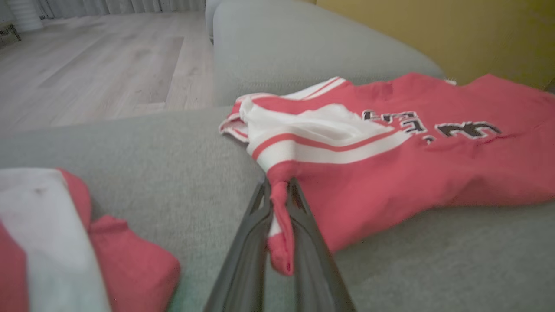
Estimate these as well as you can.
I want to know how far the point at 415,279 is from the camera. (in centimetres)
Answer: 10.9 cm
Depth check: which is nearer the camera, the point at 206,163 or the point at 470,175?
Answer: the point at 470,175
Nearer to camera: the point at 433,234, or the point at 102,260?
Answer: the point at 102,260
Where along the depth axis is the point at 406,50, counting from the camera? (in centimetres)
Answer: 54.4 cm
